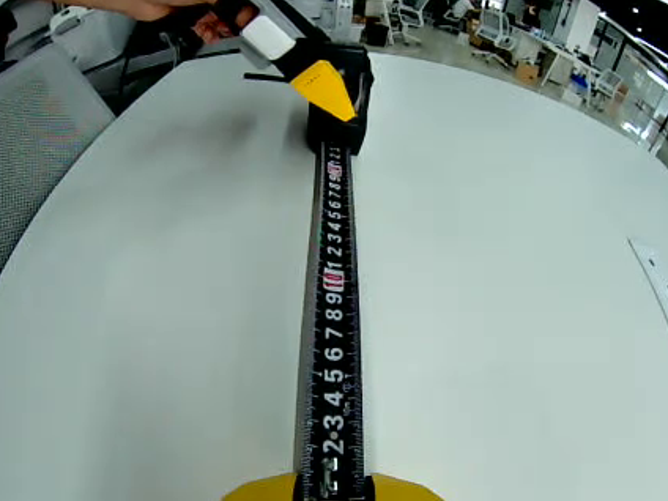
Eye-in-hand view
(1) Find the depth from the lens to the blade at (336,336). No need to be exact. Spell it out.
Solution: Fourteen centimetres
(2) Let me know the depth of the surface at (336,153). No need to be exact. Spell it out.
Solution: Twenty-four centimetres
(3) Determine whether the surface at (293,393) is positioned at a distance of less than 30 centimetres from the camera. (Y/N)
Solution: Y
